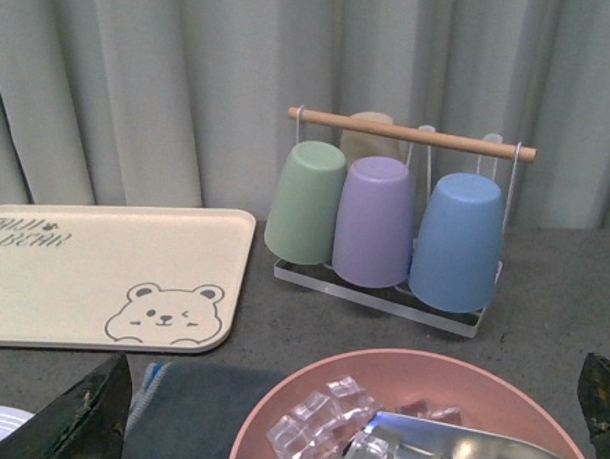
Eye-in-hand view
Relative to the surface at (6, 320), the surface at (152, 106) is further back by 9.6 cm.
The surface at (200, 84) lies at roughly 66.7 cm from the camera.
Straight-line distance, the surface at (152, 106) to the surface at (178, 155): 7.1 cm.
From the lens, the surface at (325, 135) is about 62.6 cm away.
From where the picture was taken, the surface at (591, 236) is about 70.7 cm away.
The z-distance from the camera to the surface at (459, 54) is 67.1 cm.
